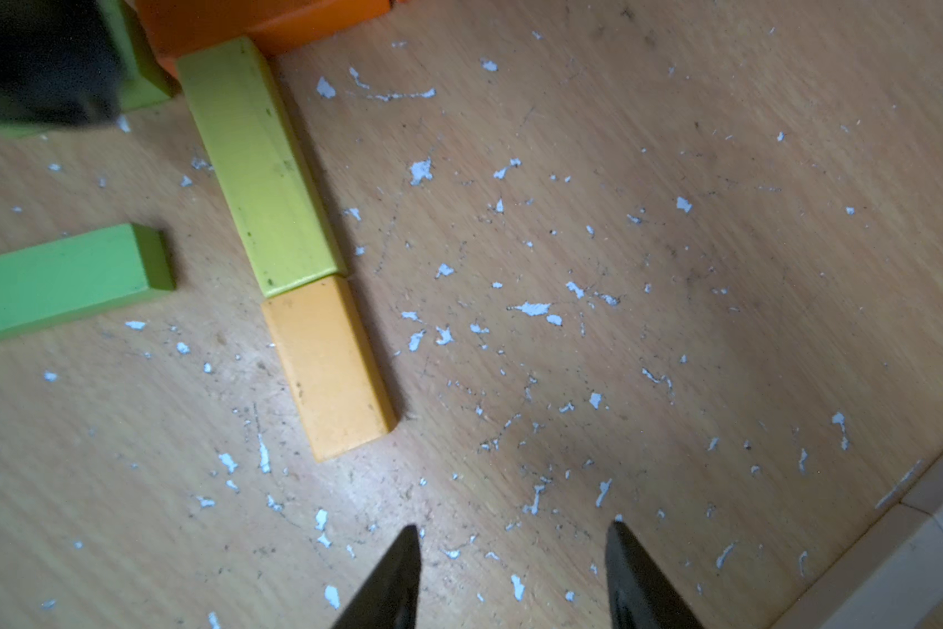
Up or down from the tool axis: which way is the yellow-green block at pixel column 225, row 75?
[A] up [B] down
[A] up
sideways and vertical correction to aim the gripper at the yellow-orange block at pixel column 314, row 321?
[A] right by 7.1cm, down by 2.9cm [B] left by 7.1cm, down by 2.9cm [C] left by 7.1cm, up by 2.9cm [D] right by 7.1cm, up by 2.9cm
[C] left by 7.1cm, up by 2.9cm
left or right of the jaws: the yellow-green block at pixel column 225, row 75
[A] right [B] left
[B] left
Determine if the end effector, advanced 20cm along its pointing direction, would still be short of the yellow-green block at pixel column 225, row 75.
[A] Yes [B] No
[B] No
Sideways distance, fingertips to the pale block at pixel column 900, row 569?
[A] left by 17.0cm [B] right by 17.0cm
[B] right by 17.0cm
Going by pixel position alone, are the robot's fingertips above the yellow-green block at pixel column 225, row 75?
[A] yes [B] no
[B] no
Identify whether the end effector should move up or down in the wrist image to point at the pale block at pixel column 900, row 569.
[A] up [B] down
[B] down
